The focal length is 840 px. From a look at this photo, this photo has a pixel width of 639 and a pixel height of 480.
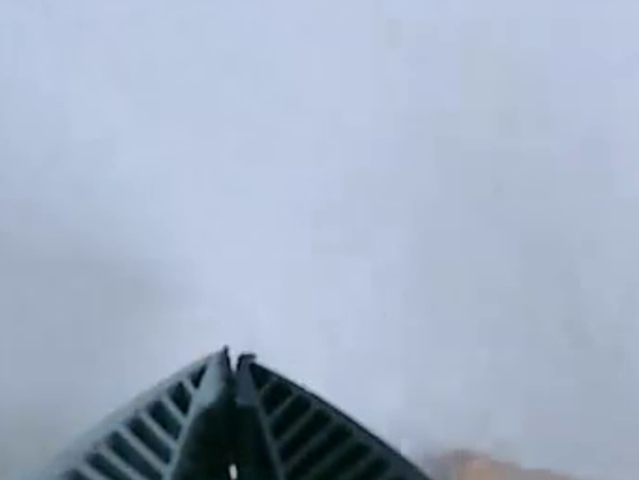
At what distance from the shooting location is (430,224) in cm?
17.0

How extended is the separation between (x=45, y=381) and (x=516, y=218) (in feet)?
0.317

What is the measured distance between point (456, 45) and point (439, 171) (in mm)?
30

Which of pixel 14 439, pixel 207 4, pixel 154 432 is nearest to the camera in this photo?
pixel 154 432

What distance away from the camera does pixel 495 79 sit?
7.19 inches

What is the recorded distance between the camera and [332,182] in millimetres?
170

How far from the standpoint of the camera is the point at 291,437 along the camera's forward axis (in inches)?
4.21

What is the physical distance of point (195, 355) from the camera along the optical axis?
0.517ft

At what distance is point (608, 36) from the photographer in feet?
0.624

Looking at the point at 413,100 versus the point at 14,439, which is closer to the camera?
the point at 14,439

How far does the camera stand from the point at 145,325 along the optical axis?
158 mm

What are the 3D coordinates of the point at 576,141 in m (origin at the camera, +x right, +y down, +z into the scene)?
(0.054, -0.021, 0.181)

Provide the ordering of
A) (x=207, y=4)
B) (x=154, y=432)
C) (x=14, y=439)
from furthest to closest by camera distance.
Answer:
(x=207, y=4) > (x=14, y=439) > (x=154, y=432)

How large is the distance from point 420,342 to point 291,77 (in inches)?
2.38

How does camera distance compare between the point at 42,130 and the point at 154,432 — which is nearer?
the point at 154,432

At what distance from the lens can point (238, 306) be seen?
0.527 feet

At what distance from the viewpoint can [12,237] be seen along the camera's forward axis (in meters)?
0.158

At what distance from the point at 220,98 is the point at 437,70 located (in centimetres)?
4.7

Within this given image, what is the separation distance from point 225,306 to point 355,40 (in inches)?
2.52

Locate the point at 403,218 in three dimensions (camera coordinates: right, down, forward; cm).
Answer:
(1.7, -0.4, 16.9)

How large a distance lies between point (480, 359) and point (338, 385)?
0.091ft

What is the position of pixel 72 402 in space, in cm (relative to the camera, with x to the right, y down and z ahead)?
(-4.5, 2.9, 15.2)

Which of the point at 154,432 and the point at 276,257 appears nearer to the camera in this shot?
the point at 154,432
